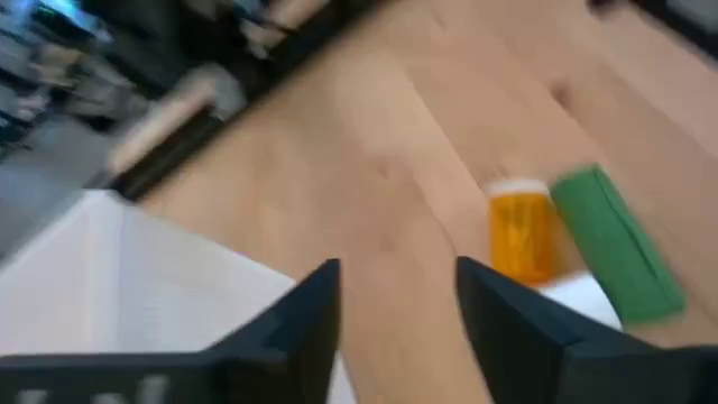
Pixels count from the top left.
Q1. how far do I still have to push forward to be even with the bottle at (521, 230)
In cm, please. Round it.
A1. Something like 14 centimeters.

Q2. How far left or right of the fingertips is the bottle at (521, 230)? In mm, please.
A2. Looks like 104 millimeters to the right.

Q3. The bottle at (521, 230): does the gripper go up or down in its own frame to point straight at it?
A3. Move the gripper down.

